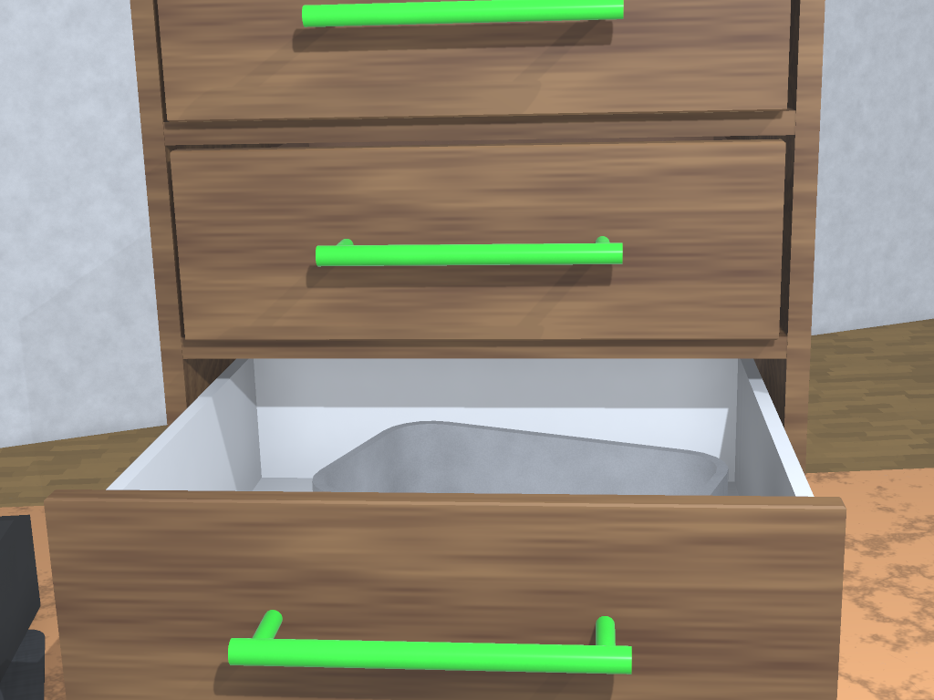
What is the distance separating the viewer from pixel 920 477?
123.7 centimetres

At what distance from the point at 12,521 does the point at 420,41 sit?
519 millimetres

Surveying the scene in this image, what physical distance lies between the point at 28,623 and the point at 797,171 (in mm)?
644

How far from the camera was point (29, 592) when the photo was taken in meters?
0.98

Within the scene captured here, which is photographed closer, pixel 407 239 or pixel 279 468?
pixel 407 239

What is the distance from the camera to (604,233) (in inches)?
27.97

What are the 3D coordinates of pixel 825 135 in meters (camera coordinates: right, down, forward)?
(1.304, -0.780, 4.794)

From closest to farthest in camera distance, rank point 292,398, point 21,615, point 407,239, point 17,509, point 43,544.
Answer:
point 407,239 → point 292,398 → point 21,615 → point 43,544 → point 17,509

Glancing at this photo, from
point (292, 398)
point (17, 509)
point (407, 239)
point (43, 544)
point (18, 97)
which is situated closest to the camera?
point (407, 239)

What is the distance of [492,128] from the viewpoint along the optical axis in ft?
2.34

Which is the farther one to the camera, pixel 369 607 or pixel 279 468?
pixel 279 468

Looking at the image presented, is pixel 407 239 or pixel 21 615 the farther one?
pixel 21 615

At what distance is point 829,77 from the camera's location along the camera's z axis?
4.74m

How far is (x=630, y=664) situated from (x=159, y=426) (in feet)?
12.24

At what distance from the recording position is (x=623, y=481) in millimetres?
703

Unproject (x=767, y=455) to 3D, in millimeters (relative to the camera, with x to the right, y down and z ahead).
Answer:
(157, 55, 687)

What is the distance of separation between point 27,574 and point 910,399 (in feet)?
11.88

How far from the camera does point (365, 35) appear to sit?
27.37 inches

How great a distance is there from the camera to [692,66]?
68.4 centimetres

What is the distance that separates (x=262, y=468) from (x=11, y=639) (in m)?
0.23

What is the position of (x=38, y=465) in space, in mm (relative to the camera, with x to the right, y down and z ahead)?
(-1224, 330, 3772)

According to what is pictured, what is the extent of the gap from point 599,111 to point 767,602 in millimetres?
282

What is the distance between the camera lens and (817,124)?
0.70 meters
